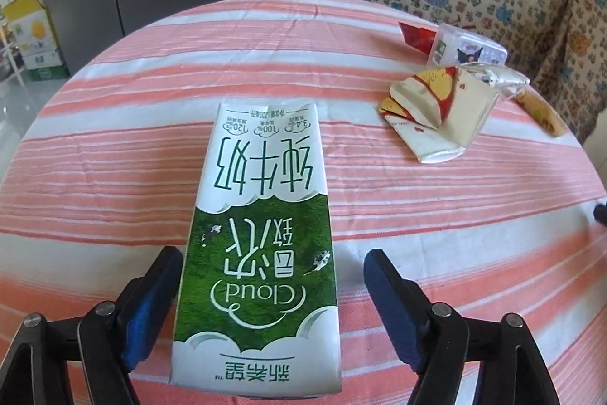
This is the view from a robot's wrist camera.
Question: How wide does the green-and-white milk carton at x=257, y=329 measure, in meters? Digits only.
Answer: 0.046

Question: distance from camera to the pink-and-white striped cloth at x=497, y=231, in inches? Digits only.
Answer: 5.3

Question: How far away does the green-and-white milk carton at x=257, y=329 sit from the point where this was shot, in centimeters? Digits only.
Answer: 7.0

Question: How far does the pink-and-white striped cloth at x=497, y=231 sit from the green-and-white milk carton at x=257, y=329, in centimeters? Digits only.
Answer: 16.3

